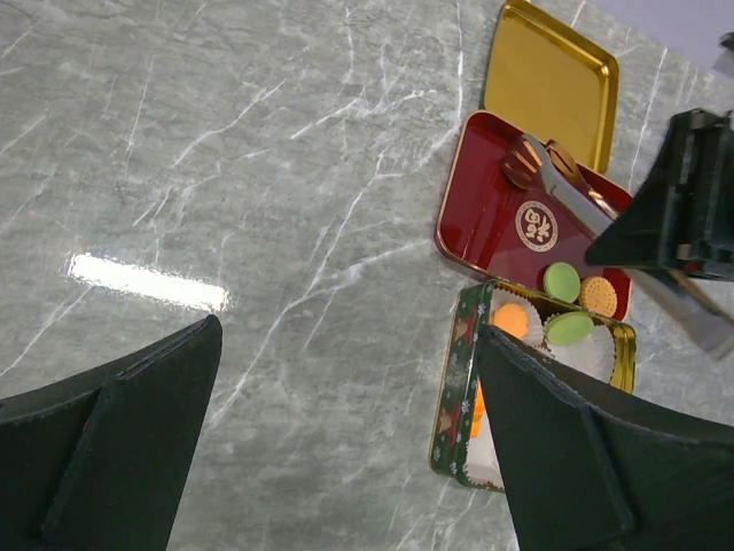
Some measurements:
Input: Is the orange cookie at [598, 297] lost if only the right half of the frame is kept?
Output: no
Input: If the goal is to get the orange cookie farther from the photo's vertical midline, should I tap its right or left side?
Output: left
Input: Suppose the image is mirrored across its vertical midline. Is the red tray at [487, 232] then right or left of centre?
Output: left
